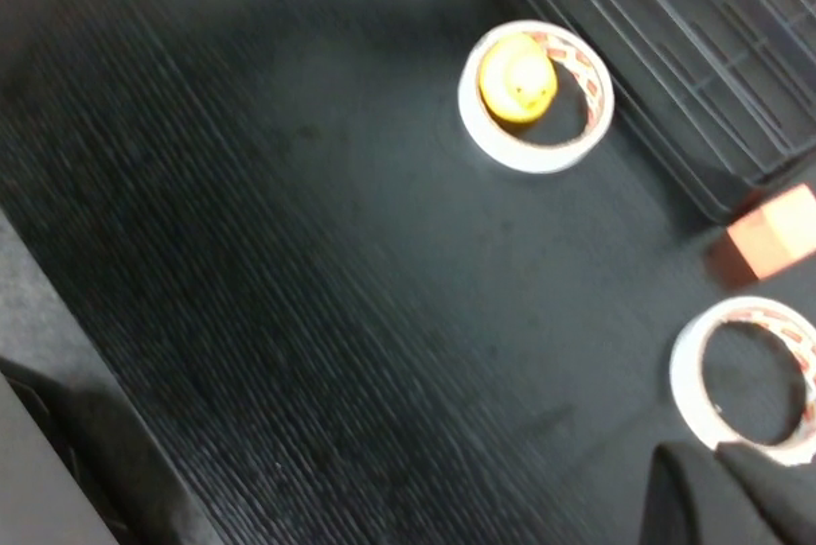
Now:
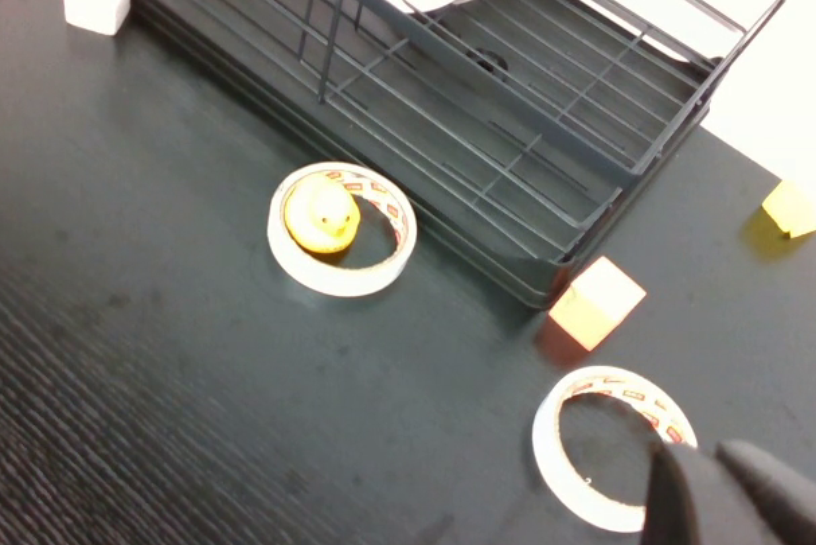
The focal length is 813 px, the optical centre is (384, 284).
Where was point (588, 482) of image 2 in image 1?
[717, 410]
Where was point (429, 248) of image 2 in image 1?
[619, 132]
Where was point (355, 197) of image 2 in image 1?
[556, 64]
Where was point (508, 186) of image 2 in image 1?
[724, 87]
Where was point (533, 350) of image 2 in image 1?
[699, 264]
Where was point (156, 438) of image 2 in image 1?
[322, 270]
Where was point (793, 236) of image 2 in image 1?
out of view
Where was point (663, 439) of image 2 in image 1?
[808, 384]
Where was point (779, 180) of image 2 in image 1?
out of view
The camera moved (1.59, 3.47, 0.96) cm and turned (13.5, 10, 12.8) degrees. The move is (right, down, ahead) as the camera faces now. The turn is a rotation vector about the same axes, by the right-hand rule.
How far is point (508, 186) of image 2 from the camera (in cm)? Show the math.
In image 1: (724, 87)
Lens distortion: small
With the camera's turn undone = (724, 87) rotated by (-13.5, -10, -12.8) degrees = (532, 237)
Shift in y = 237 - 186 = 51 px
Pixels from centre = 237 - 284 = -47 px
Depth = (focal length × move down - pixels from centre × move ahead) / shift = (813 × 3.47 - (-47) × 0.96) / 51 = (2821.11 - (-45.12)) / 51 = 2866.23 / 51 = 56.2 cm
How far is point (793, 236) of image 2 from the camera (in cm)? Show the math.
In image 1: out of view, so can't triangulate
Depth by eye ≈ 63.0 cm
